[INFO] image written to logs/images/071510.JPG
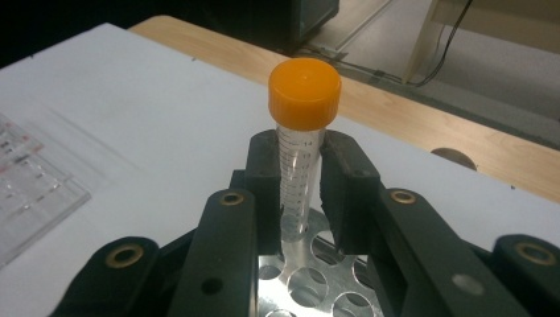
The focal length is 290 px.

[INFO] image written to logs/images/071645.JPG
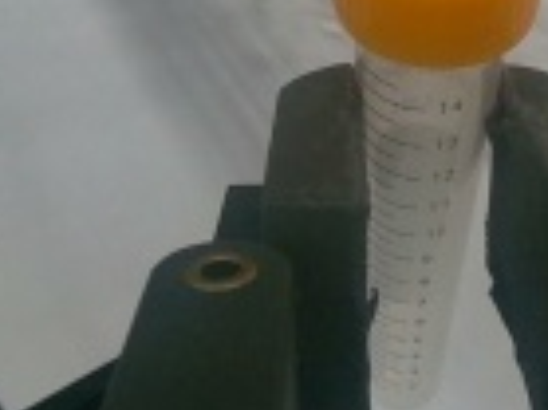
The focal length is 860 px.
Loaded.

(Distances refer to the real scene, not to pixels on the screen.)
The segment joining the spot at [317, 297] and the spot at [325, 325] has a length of 3 mm.
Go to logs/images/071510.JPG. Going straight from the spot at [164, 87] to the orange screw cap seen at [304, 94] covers 335 mm.
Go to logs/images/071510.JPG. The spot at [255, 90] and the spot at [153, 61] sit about 160 mm from each other.
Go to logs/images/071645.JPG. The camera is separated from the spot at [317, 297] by 78 mm.
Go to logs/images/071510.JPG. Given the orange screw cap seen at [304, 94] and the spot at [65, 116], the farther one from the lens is the spot at [65, 116].
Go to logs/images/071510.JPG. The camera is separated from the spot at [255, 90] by 357 mm.
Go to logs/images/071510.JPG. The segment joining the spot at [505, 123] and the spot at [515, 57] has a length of 677 mm.
